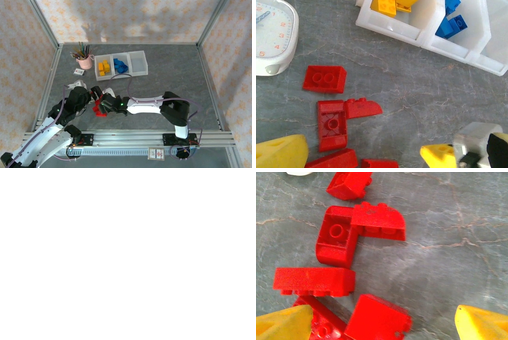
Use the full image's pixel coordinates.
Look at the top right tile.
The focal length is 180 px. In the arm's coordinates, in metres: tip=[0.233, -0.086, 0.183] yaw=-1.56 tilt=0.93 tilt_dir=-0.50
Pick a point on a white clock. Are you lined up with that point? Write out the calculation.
White clock: at (265, 32)
Going straight down, the gripper lands at: (328, 140)
Gap right in the picture: about -0.083 m
Gap up in the picture: about 0.115 m
Picture right, in the arm's axes = (cos(yaw), sin(yaw)) = (cos(-1.56), sin(-1.56)) = (0.011, -1.000)
Picture up, in the arm's axes = (-sin(yaw), cos(yaw)) = (1.000, 0.011)
Move = gap right * picture right + gap up * picture up = -0.083 * (0.011, -1.000) + 0.115 * (1.000, 0.011) = (0.114, 0.084) m
Target = tip + move = (0.233, -0.086) + (0.114, 0.084) = (0.347, -0.002) m
Distance to move = sqrt(0.114^2 + 0.084^2) = 0.142 m
Lined up (within 0.02 m)? 0.142 >= 0.02, so no
